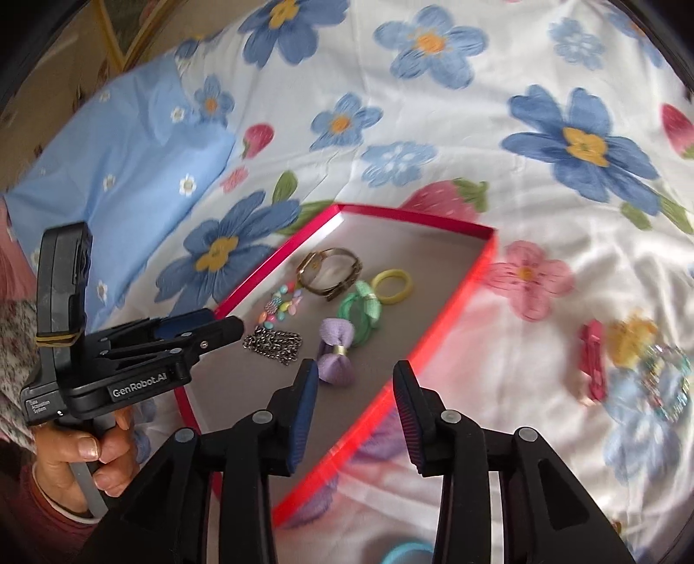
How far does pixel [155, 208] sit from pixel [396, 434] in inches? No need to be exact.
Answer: 25
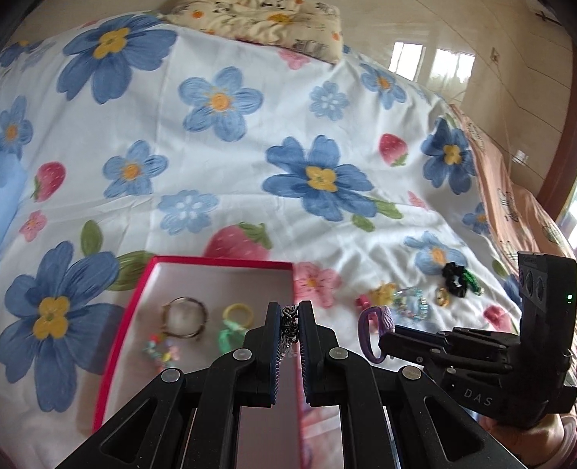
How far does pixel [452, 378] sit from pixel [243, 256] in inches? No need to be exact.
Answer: 12
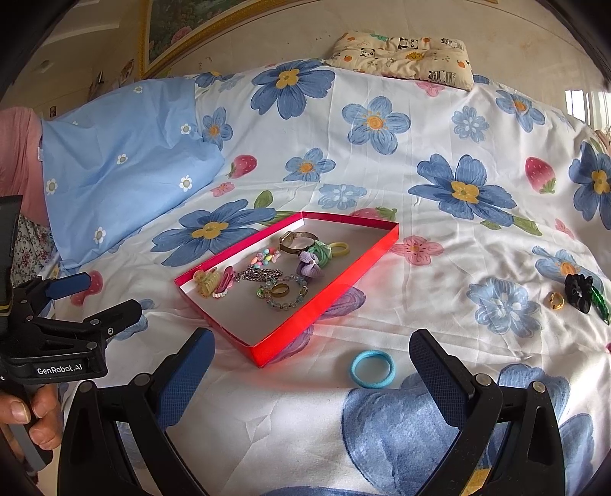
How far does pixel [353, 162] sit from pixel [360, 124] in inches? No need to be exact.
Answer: 4
